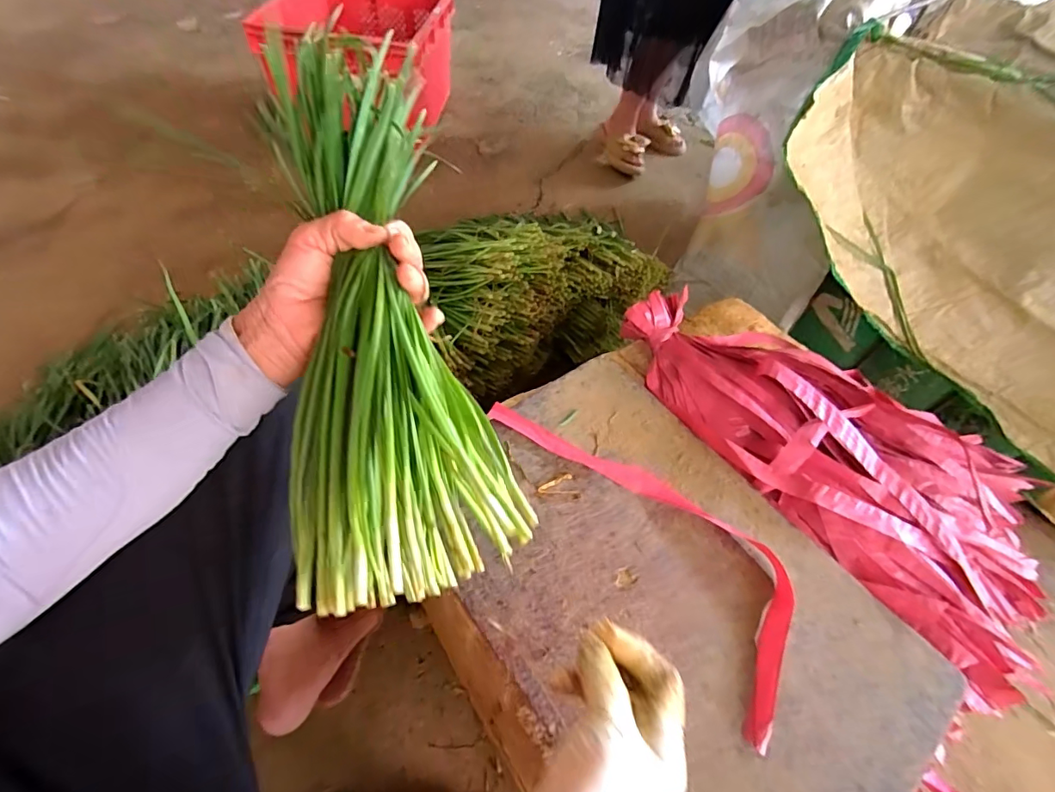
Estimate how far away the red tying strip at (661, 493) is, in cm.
45.4
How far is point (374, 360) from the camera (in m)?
0.28
